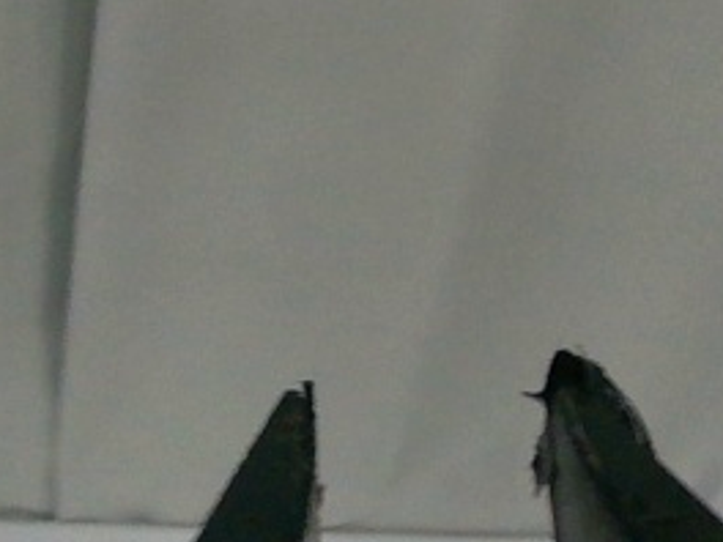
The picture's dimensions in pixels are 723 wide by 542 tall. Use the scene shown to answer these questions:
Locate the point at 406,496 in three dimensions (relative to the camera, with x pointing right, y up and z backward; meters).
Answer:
(0.018, -0.093, -0.465)

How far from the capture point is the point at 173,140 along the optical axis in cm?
32.0

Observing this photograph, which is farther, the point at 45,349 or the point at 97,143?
the point at 45,349

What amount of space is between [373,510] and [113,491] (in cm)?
10.8

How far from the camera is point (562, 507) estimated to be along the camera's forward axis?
0.323ft

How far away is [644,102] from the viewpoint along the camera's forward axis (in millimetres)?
335

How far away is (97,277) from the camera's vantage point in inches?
14.05

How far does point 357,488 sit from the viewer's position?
45.8cm

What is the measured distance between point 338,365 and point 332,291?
3.8cm

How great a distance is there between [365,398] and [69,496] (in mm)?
134

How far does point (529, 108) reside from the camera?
0.332 meters

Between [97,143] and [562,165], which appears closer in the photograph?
[97,143]

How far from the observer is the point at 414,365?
406 millimetres

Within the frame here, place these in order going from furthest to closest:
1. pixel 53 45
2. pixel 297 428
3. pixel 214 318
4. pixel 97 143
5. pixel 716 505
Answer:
pixel 716 505
pixel 214 318
pixel 97 143
pixel 53 45
pixel 297 428

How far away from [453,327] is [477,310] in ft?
0.036

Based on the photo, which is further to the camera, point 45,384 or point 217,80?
point 45,384

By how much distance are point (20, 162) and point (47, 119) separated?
18 millimetres

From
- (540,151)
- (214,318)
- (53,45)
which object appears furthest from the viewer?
(214,318)

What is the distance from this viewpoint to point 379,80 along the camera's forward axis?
1.044 feet

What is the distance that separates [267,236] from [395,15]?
8.9 centimetres

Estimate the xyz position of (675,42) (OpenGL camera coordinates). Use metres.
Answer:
(0.092, 0.067, -0.321)

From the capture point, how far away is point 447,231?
36.2cm

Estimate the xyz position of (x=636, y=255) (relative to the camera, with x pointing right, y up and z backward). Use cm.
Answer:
(9.3, 0.6, -37.8)
